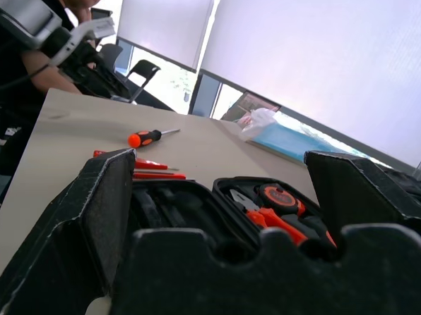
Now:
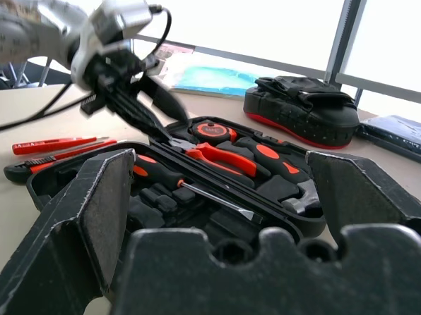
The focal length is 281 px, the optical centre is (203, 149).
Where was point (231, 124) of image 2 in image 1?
[301, 196]
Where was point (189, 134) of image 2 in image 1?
[255, 193]
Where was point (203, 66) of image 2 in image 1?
[285, 127]
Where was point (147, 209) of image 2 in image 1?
hidden
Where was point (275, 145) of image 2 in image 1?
hidden
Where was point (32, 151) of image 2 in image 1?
hidden
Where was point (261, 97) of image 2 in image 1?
hidden
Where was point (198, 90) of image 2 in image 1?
[275, 149]
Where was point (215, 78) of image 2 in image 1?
[294, 142]
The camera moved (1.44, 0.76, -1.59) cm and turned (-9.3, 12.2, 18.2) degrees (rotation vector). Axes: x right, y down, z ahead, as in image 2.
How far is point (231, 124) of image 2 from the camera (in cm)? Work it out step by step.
In image 1: (301, 196)
Lens distortion: small
Corrected for the turn = (301, 196) rotated by (9.3, -12.2, -18.2) degrees = (240, 127)
Disparity in x = 240 - 231 = 9 px, too small to triangulate
Estimated depth: about 44.0 cm
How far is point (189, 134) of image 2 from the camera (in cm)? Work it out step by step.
In image 1: (255, 193)
Lens distortion: small
Corrected for the turn = (255, 193) rotated by (9.3, -12.2, -18.2) degrees = (199, 139)
Disparity in x = 199 - 189 = 10 px
Pixels from centre = 199 - 203 = -4 px
Depth = (focal length * move right - pixels from centre * move ahead) / disparity = (281 * 1.44 - (-4) * (-1.59)) / 10 = (404.64 - 6.36) / 10 = 398.28 / 10 = 39.8 cm
